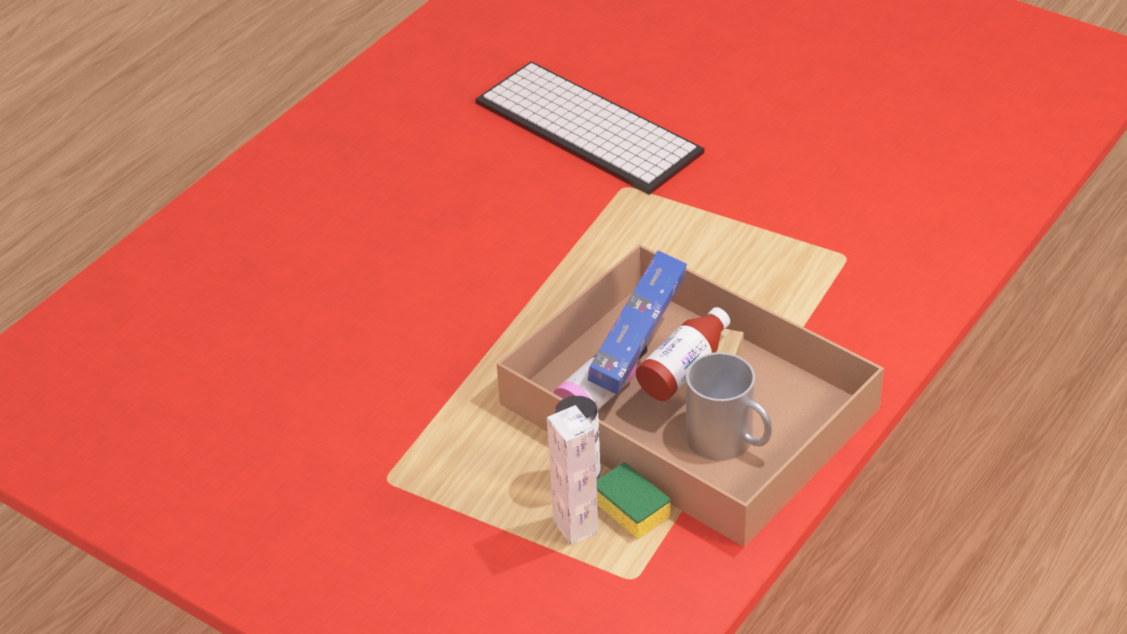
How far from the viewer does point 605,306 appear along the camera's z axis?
267.5 cm

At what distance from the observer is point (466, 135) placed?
300.1 centimetres

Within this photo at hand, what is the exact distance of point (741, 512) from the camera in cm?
233.9

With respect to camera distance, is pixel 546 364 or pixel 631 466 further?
pixel 546 364

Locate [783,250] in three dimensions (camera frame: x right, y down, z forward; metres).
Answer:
(0.315, -0.095, 2.775)

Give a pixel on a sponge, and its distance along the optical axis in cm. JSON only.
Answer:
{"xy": [632, 500], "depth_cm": 239.3}

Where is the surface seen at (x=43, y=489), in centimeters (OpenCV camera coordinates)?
(-66.8, 22.2, 248.9)

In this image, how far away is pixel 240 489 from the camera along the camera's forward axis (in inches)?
97.50

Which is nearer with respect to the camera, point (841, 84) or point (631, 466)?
point (631, 466)

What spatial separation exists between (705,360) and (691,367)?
2.8cm

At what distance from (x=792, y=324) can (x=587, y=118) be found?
0.602 m

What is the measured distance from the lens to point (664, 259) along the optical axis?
8.403ft

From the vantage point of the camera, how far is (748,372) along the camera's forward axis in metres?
2.454

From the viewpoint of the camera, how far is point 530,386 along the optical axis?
98.23 inches

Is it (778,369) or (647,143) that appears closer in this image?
(778,369)

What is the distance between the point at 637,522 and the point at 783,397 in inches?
12.19

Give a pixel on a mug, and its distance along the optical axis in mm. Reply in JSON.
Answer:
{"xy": [722, 407], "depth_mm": 2411}

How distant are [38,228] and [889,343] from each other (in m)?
2.067

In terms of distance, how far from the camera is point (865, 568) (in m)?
3.267
